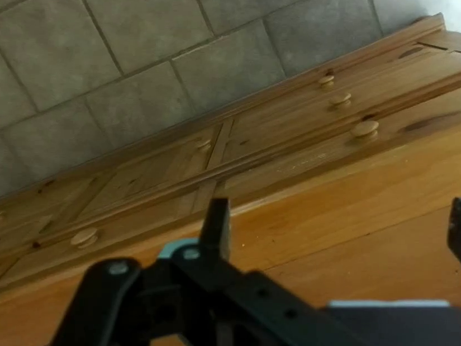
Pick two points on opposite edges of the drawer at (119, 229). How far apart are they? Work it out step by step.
Real span ≈ 36.0 cm
Endpoints: (6, 273), (193, 202)
Span in the image = √((193 − 6)² + (273 − 202)²) = 200 px
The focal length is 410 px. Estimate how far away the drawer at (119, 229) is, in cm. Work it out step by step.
Depth = focal length × real span ÷ span in the image = 410 × 36.0 ÷ 200 = 73.8 cm
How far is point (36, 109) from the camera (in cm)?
130.1
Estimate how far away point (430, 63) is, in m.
0.855
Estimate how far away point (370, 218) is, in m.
0.465
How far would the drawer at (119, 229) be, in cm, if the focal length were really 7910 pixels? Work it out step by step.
Depth = focal length × real span ÷ span in the image = 7910 × 36.0 ÷ 200 = 1423.8 cm
